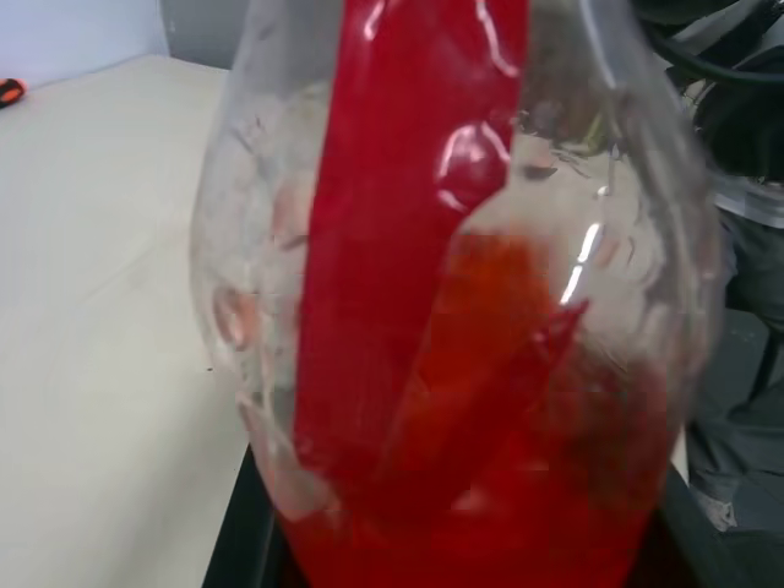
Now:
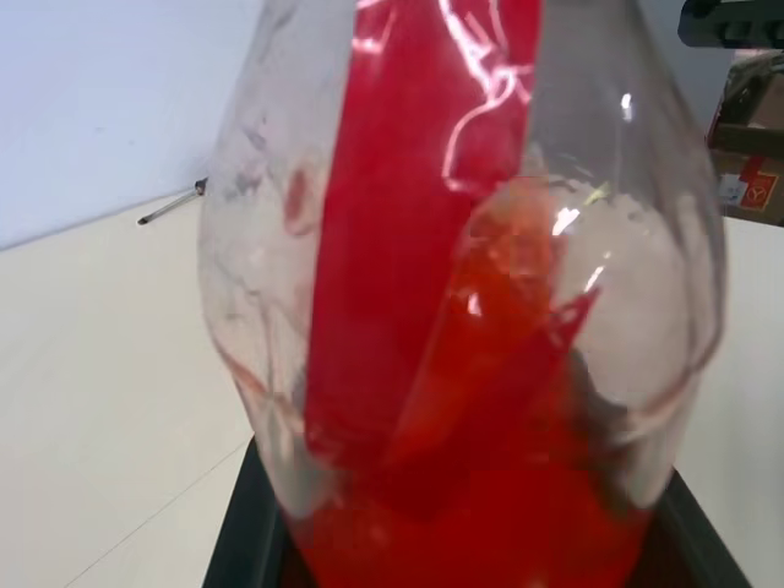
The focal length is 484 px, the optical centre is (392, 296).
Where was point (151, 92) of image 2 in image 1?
out of view
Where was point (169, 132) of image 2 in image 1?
out of view
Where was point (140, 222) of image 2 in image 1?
out of view
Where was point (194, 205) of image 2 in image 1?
out of view
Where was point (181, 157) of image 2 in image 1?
out of view
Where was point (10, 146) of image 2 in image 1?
out of view
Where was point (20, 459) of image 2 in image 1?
out of view
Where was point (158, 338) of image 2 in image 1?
out of view
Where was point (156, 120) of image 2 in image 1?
out of view
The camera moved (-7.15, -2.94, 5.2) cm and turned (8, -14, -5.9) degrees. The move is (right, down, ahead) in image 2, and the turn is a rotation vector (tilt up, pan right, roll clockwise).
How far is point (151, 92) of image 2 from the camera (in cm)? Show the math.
In image 1: out of view, so can't triangulate
Depth by eye ≈ 55.2 cm
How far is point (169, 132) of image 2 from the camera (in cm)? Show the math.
In image 1: out of view, so can't triangulate
Depth by eye ≈ 58.6 cm
